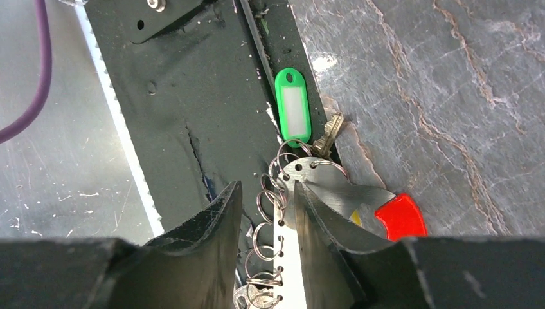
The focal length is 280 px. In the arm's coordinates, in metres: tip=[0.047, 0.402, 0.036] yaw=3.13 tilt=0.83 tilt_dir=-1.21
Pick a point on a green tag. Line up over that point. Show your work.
Green tag: pixel (290, 86)
Spot straight below the gripper: (277, 181)
Error right in the picture ≈ 0.004 m
Error up in the picture ≈ 0.056 m
Picture right, in the arm's axes = (cos(yaw), sin(yaw)) = (cos(3.13), sin(3.13)) = (-1.000, 0.012)
Picture up, in the arm's axes = (-sin(yaw), cos(yaw)) = (-0.012, -1.000)
Move = error right × picture right + error up × picture up = 0.004 × (-1.000, 0.012) + 0.056 × (-0.012, -1.000) = (-0.005, -0.056) m
New position = tip + move = (0.047, 0.402) + (-0.005, -0.056) = (0.042, 0.346) m
Length of the move = √((-0.005)² + (-0.056)²) = 0.056 m
Already lined up (within 0.02 m)? 0.056 ≥ 0.02, so no
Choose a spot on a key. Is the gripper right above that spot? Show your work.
Key: pixel (322, 145)
Spot straight below the gripper: (277, 181)
Error right in the picture ≈ 0.025 m
Error up in the picture ≈ 0.022 m
Picture right, in the arm's axes = (cos(yaw), sin(yaw)) = (cos(3.13), sin(3.13)) = (-1.000, 0.012)
Picture up, in the arm's axes = (-sin(yaw), cos(yaw)) = (-0.012, -1.000)
Move = error right × picture right + error up × picture up = 0.025 × (-1.000, 0.012) + 0.022 × (-0.012, -1.000) = (-0.025, -0.022) m
New position = tip + move = (0.047, 0.402) + (-0.025, -0.022) = (0.022, 0.380) m
Length of the move = √((-0.025)² + (-0.022)²) = 0.033 m
Lined up (within 0.02 m)? 0.033 ≥ 0.02, so no
